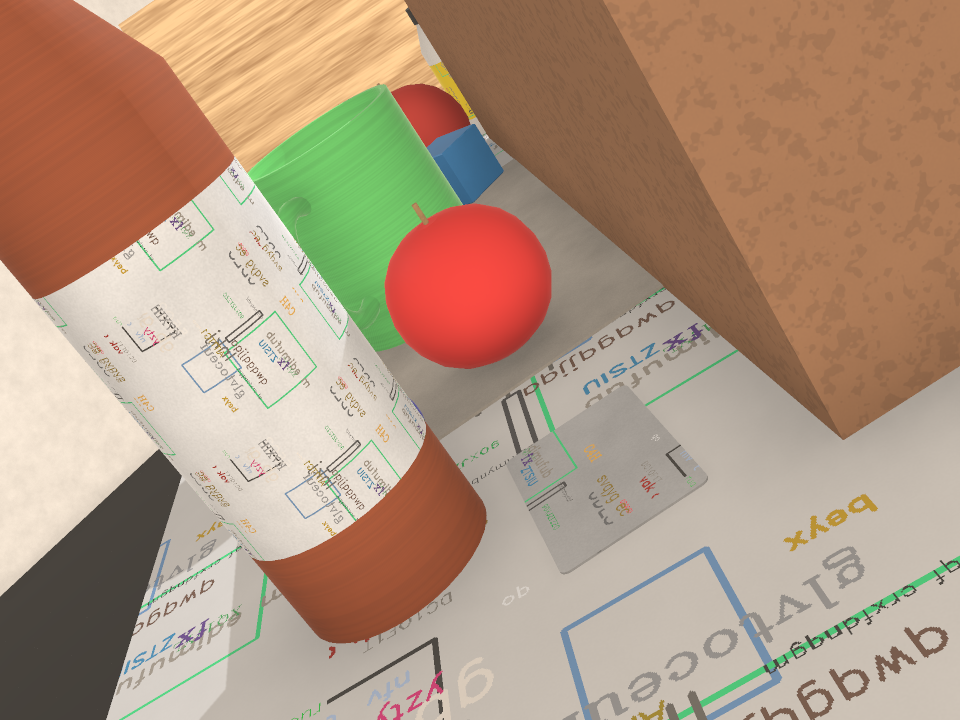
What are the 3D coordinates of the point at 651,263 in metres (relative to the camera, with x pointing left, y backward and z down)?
(-0.071, -0.467, -0.040)

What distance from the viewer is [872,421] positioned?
1.057ft

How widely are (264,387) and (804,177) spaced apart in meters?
0.166

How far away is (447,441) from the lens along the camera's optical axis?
1.540 ft

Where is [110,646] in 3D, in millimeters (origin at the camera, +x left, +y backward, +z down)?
(879, -2686, 682)

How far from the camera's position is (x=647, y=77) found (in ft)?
0.916

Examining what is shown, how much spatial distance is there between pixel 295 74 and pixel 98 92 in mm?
865

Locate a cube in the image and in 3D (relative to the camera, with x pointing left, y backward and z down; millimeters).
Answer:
(466, 162), at (9, -744, -130)

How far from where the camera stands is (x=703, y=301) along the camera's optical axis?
40.3 cm

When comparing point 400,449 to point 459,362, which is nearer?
point 400,449

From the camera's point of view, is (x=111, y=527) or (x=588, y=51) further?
(x=111, y=527)

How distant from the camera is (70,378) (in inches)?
142.59

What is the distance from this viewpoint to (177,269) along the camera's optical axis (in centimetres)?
32.5

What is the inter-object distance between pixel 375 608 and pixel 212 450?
0.249 ft

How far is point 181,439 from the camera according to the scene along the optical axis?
34.8 cm

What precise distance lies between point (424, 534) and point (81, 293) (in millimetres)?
131

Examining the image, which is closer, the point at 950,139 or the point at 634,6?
the point at 634,6

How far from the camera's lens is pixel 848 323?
0.311 meters
